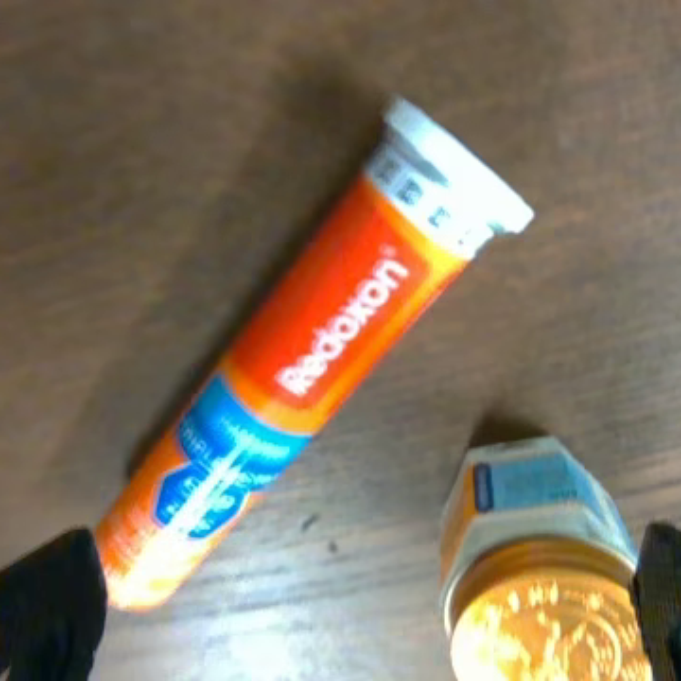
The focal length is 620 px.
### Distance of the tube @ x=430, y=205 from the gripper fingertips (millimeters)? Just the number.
62

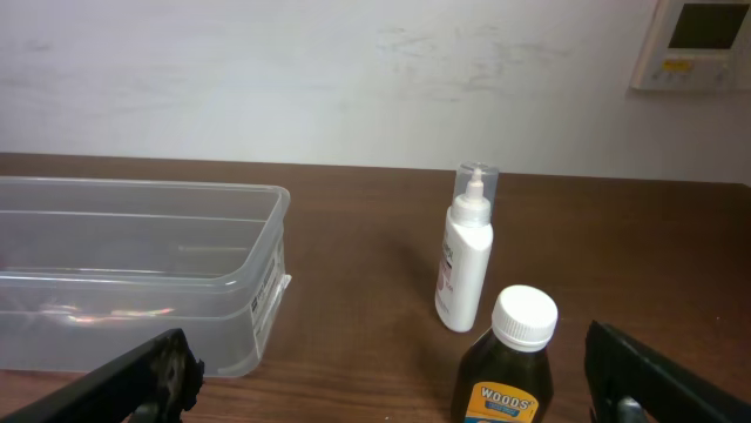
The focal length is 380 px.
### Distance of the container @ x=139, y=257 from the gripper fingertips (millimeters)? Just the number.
358

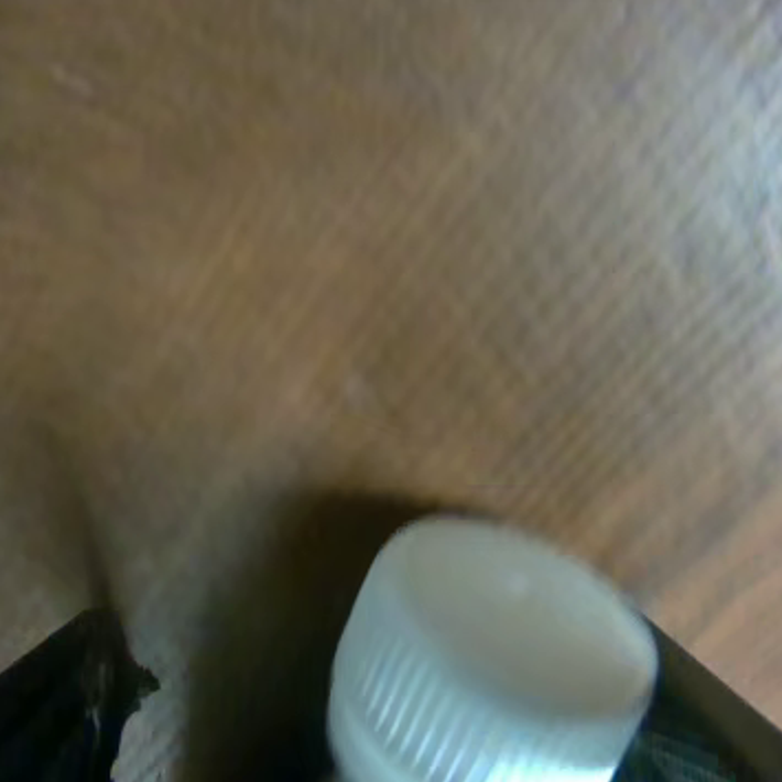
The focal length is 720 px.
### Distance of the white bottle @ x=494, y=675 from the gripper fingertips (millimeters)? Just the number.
28

